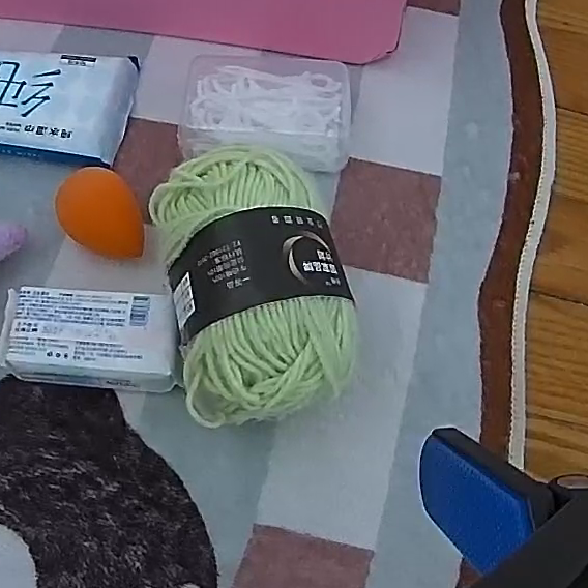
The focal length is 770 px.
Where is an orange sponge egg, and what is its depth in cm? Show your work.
Pixel: (98, 211)
Edge pixels: (94, 165), (105, 257)
Apparent size = √((105 - 94)² + (257 - 165)²) = 93 px
Physical size ≈ 4.6 cm
Distance from the camera = focal length · physical size / apparent size = 770 · 4.6 / 93 = 38.1 cm
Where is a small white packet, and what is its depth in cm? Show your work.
Pixel: (90, 341)
Edge pixels: (84, 385), (90, 290)
Apparent size = √((90 - 84)² + (385 - 290)²) = 95 px
Physical size ≈ 4.5 cm
Distance from the camera = focal length · physical size / apparent size = 770 · 4.5 / 95 = 36.5 cm
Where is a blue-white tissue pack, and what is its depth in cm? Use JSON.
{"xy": [28, 108], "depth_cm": 42.3}
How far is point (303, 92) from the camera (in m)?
0.410
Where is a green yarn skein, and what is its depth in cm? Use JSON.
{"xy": [258, 284], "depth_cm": 30.3}
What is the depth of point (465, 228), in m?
0.389
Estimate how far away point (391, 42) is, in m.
0.421
